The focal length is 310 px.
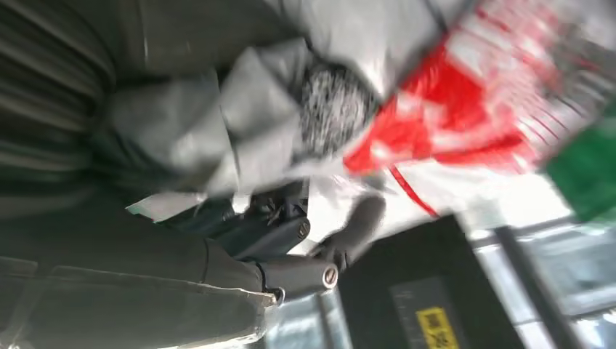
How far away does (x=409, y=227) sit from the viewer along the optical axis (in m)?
0.288

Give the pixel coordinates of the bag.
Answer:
[450, 109]

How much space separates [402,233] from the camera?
288mm
